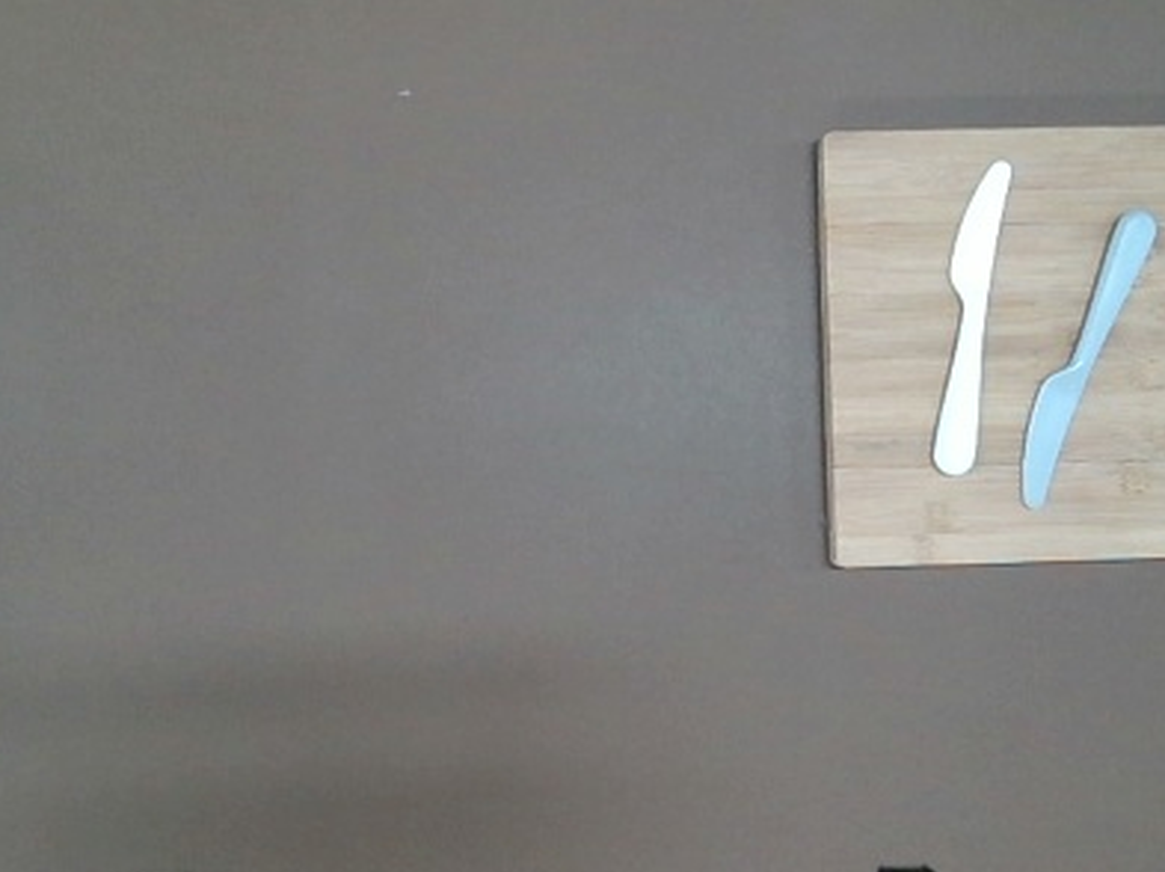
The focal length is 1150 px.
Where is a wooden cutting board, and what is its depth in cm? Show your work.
Location: (1119, 342)
Endpoints: (1114, 129), (1127, 559)
Size in the image = √((1127 − 1114)² + (559 − 129)²) = 430 px
Physical size ≈ 23.7 cm
Distance = focal length × physical size ÷ size in the image = 1150 × 23.7 ÷ 430 = 63.4 cm
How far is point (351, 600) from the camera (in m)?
0.628
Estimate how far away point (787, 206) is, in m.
0.637
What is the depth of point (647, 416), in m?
0.633
